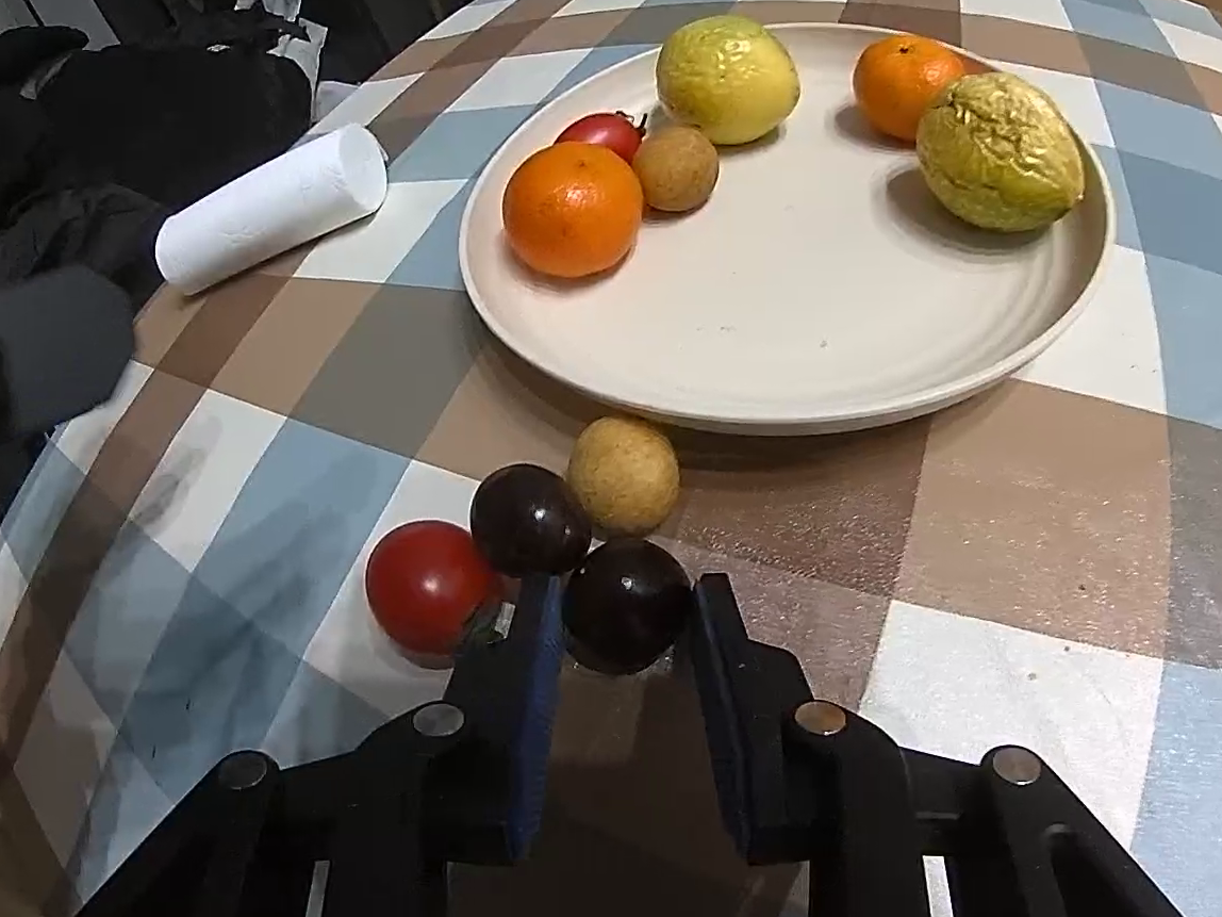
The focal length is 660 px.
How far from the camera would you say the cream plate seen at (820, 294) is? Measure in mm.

172 mm

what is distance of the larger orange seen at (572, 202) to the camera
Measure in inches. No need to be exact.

7 in

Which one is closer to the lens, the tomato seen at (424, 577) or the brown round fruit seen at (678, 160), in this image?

the tomato

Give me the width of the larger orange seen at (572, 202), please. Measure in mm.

41 mm

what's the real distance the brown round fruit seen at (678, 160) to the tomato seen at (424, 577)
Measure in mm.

140 mm

